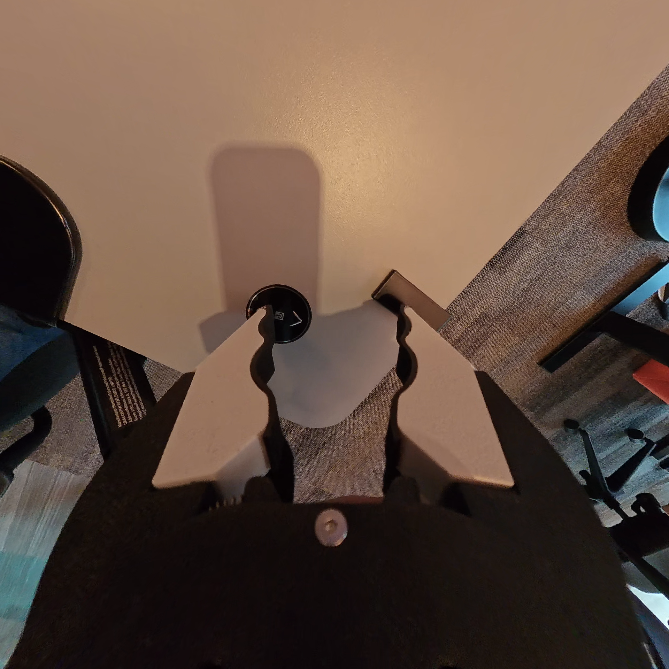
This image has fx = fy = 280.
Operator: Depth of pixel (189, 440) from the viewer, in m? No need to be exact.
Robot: Its depth is about 0.07 meters.
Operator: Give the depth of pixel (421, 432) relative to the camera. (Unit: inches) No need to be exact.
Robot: The depth is 3 inches.
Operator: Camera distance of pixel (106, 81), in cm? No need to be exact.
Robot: Approximately 10 centimeters.
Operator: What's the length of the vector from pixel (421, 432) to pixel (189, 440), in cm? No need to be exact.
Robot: Around 6 centimeters, point to point.
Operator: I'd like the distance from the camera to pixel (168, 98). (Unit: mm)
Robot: Somewhere near 107 millimeters.
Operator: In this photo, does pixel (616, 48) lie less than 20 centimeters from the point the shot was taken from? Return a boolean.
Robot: True
